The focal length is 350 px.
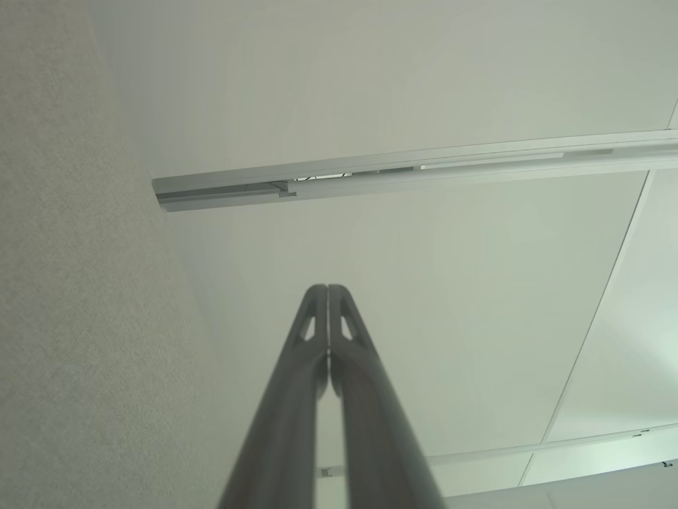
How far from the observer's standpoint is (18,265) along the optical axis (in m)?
0.156

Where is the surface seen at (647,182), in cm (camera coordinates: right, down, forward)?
(49.9, -11.6, 55.2)

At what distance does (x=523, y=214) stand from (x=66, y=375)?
635 millimetres

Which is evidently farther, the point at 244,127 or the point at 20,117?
the point at 244,127

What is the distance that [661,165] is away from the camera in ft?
1.762

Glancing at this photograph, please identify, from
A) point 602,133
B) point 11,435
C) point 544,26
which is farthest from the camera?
point 602,133

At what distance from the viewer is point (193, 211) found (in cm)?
61.9

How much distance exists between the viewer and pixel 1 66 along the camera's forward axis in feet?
0.488

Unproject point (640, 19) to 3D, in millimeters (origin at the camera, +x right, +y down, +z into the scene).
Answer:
(386, -301, 422)

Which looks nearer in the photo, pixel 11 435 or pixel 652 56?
pixel 11 435

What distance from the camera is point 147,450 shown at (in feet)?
0.837

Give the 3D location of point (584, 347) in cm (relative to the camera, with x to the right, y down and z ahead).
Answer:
(52.5, 19.9, 75.0)

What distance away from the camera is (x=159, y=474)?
27.1 centimetres

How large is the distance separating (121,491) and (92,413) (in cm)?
6.2

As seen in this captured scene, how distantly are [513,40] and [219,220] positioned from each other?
0.517 meters

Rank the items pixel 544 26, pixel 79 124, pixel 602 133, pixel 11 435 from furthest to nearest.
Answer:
1. pixel 602 133
2. pixel 544 26
3. pixel 79 124
4. pixel 11 435

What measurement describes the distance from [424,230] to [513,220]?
15.0 centimetres

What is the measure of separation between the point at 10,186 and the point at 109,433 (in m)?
0.157

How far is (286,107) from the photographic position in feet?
1.625

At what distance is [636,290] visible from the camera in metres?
0.661

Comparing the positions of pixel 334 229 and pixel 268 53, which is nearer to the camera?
pixel 268 53

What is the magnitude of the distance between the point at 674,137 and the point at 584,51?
0.216 meters

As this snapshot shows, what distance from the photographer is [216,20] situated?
1.474 ft
